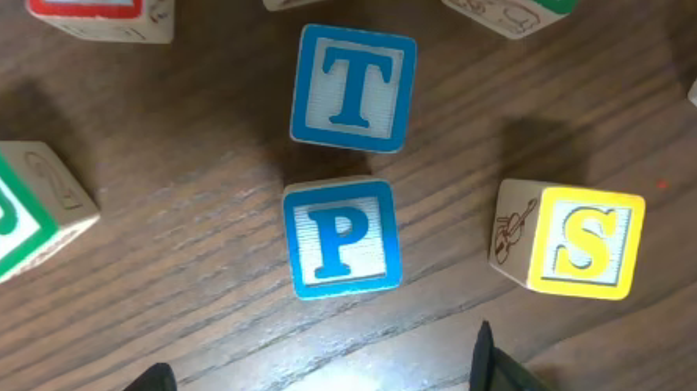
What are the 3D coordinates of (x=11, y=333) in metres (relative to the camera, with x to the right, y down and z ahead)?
(-0.111, 0.046, 0.158)

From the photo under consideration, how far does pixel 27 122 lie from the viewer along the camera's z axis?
0.500 ft

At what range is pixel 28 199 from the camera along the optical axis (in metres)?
0.126

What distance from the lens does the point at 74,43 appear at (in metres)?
0.152

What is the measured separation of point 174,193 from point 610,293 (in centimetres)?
13.2

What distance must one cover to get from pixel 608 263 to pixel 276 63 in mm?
113

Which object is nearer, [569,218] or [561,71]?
[569,218]

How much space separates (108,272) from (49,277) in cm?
1.9

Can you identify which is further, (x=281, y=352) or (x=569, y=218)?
(x=281, y=352)

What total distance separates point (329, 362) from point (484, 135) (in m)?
0.091

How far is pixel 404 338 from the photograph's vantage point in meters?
0.172

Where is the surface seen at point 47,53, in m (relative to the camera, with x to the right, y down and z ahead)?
(-0.092, -0.044, 0.151)

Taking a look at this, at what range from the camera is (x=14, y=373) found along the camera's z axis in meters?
0.159

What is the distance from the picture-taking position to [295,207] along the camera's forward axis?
0.438ft

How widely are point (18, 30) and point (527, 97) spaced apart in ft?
0.525

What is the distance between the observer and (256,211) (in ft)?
0.533

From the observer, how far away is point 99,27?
0.440 feet

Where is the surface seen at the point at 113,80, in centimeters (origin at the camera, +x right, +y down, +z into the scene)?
(-7.3, -3.6, 15.4)

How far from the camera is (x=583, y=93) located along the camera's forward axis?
0.557ft

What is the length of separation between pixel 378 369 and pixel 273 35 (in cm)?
11.5
